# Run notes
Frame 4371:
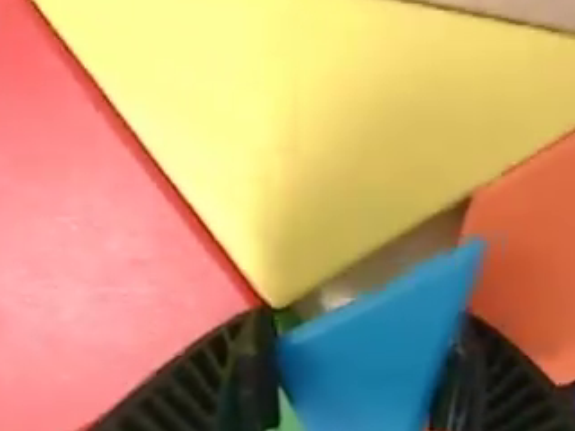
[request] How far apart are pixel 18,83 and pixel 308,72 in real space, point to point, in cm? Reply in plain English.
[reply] In the real scene, pixel 18,83 and pixel 308,72 are separated by 4.3 cm, point to point.
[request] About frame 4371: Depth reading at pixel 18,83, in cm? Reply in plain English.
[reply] The z-distance from the camera to pixel 18,83 is 12.5 cm.
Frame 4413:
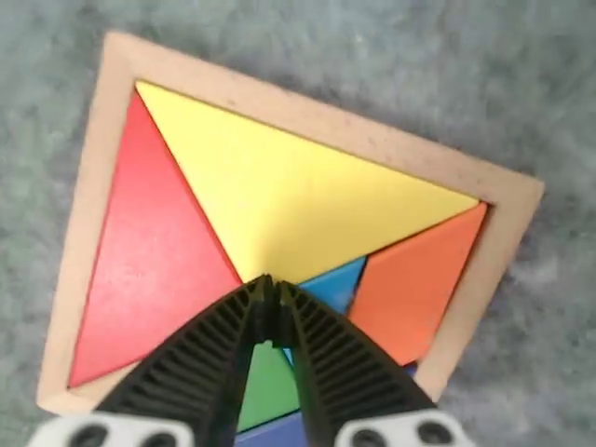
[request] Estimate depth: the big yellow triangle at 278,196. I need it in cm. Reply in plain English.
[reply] Judging by eye, the big yellow triangle at 278,196 is 11.6 cm from the camera.
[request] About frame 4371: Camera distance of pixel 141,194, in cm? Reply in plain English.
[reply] The distance between the lens and pixel 141,194 is 12.8 cm.
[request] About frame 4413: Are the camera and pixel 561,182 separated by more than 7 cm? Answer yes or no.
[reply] yes
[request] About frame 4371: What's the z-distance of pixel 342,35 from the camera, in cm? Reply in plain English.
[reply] In camera coordinates, pixel 342,35 has a depth of 11.4 cm.
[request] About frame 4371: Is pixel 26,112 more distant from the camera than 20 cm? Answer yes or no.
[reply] no
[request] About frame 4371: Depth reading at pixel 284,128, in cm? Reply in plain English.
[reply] Pixel 284,128 sits 12.0 cm from the camera.
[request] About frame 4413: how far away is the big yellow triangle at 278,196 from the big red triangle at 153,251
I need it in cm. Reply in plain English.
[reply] The big red triangle at 153,251 and the big yellow triangle at 278,196 sit about 4.0 cm from each other.
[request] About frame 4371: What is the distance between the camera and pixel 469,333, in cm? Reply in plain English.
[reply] The camera's distance to pixel 469,333 comes out to 11.3 cm.
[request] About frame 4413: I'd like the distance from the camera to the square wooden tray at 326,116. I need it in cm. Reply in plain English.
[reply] The image puts the square wooden tray at 326,116 at a depth of 11.1 cm.
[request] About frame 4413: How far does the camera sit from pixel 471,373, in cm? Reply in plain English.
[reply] Pixel 471,373 has a depth from the camera of 13.5 cm.
